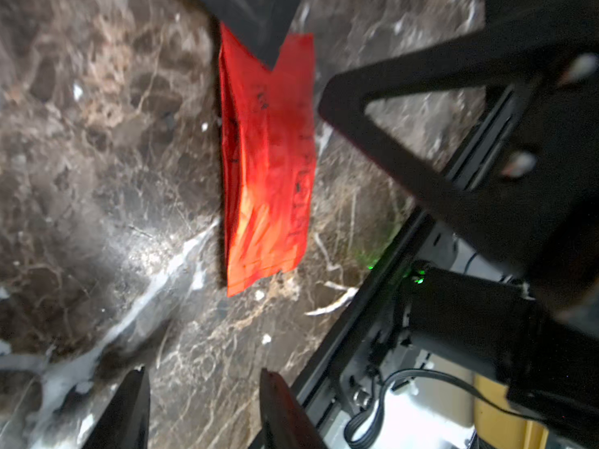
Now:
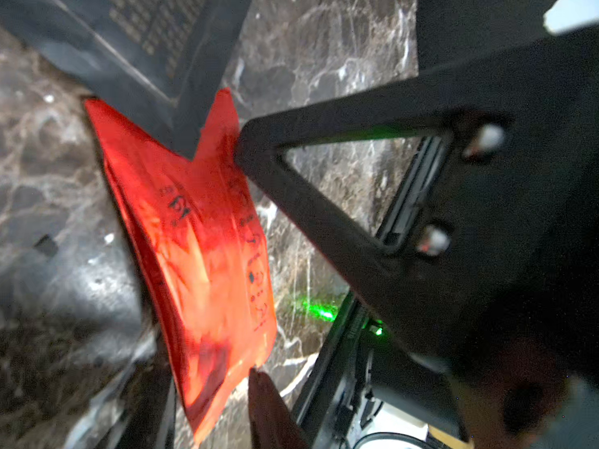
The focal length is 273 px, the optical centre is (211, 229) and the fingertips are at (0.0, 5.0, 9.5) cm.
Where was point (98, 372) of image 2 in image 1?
[190, 224]
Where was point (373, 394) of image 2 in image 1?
[410, 341]
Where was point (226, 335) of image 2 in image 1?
[269, 220]
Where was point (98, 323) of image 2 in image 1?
[193, 187]
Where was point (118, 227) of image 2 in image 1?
[211, 119]
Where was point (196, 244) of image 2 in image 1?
[266, 134]
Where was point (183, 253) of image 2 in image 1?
[256, 135]
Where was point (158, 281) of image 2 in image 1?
[233, 158]
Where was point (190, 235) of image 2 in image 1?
[264, 124]
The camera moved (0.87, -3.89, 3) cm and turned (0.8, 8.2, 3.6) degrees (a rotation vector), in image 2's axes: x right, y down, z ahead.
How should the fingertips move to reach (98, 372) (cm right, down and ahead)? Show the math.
Same point in image 1: (190, 224)
Lens distortion: small
Without the rotation = (190, 224) rotated by (-0.8, -8.2, -3.6) degrees = (150, 230)
Parallax in y = 230 − 372 = -142 px
Pixels from centre = 230 − 229 = 1 px
Depth = (focal length × move down − pixels from centre × move ahead) / parallax = (273 × (-3.89) − 1 × 3) / (-142) = (-1061.97 − 3) / (-142) = -1064.97 / (-142) = 7.5 cm
Right of the camera ≈ -3.1 cm
Down from the camera ≈ 3.6 cm
Offset = (right, down, depth) − fingertips = (-3.1, 3.6, 7.5) − (0.0, 5.0, 9.5) = (-3.1, -1.4, -2.0) cm
Between the fingers? no
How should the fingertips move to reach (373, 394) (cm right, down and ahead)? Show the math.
Same point in image 1: (410, 341)
Lens distortion: small
Without the rotation = (410, 341) rotated by (-0.8, -8.2, -3.6) degrees = (362, 325)
Parallax in y = 325 − 394 = -69 px
Pixels from centre = 325 − 229 = 96 px
Depth = (focal length × move down − pixels from centre × move ahead) / parallax = (273 × (-3.89) − 96 × 3) / (-69) = (-1061.97 − 288) / (-69) = -1349.97 / (-69) = 19.6 cm
Right of the camera ≈ 11.6 cm
Down from the camera ≈ 11.1 cm
Offset = (right, down, depth) − fingertips = (11.6, 11.1, 19.6) − (0.0, 5.0, 9.5) = (11.6, 6.1, 10.1) cm
Between the fingers? no
